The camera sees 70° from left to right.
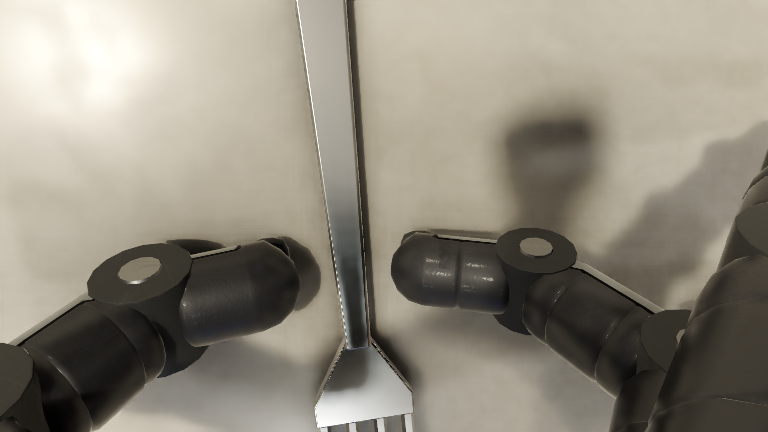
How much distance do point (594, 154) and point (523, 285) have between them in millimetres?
46

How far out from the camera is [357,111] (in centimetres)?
12.4

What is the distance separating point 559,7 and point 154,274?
10.4cm

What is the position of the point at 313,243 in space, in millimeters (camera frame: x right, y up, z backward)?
(-16, -6, -128)

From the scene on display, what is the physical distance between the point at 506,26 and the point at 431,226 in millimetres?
49

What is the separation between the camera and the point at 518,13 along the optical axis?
0.125 meters

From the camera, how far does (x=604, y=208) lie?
13.7cm

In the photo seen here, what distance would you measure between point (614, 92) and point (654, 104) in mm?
11

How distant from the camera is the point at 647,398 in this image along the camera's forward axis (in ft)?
0.260

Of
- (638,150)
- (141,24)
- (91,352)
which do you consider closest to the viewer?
(91,352)

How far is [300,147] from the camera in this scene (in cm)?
12.4

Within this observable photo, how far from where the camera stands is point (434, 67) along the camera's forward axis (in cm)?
12.5

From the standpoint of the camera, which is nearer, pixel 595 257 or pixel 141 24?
pixel 141 24

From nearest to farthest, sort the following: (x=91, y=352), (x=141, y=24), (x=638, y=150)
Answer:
(x=91, y=352)
(x=141, y=24)
(x=638, y=150)

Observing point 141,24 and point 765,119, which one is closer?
point 141,24

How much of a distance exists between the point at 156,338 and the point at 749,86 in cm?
14.6

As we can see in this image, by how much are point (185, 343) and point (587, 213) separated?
97 millimetres

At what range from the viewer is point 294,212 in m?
0.126

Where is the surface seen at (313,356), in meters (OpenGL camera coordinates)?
(-0.017, -0.034, -0.133)

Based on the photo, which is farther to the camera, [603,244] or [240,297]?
[603,244]

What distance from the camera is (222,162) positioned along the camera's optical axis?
122 millimetres

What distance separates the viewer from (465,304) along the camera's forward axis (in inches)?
4.44

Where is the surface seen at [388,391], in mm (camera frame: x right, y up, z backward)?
(1, -42, -132)
